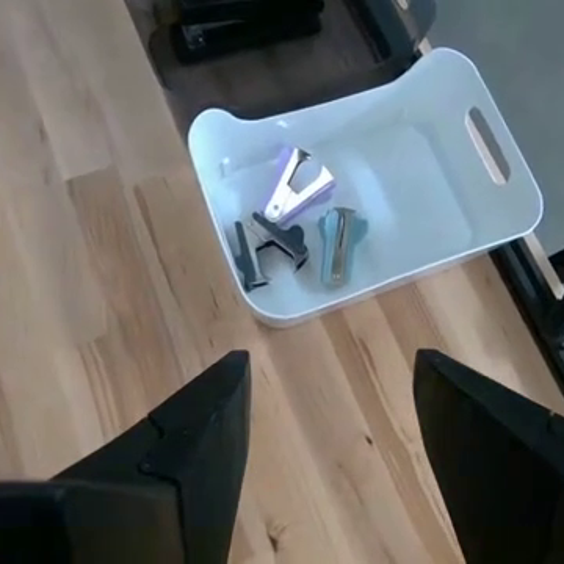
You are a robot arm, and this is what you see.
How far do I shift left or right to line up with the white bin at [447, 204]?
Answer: right 10.9cm
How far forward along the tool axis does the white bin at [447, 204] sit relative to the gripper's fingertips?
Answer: 29.1cm
